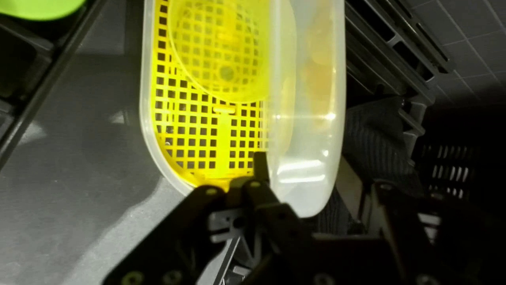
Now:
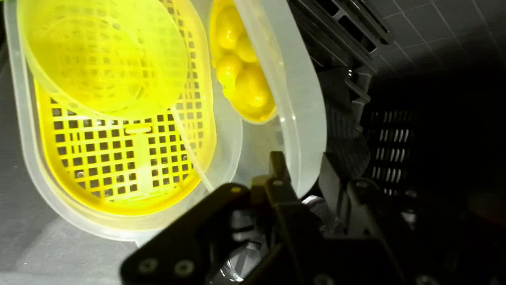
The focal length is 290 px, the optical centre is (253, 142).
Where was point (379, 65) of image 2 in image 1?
[436, 96]
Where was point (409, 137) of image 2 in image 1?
[469, 177]
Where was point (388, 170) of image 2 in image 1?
hidden
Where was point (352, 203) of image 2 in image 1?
on the gripper
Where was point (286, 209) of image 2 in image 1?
on the gripper
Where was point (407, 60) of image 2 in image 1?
[467, 91]
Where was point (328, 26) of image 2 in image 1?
[382, 52]
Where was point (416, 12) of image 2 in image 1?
[483, 39]
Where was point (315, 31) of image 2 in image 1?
[367, 56]
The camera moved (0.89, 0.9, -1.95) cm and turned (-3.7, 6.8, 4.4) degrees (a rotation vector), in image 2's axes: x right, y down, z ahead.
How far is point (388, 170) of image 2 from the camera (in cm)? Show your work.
In image 1: hidden, so can't triangulate
Depth by eye ≈ 56.1 cm
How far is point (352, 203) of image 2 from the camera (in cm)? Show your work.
In image 1: it moves with the camera, so can't triangulate
Depth by eye ≈ 12.9 cm
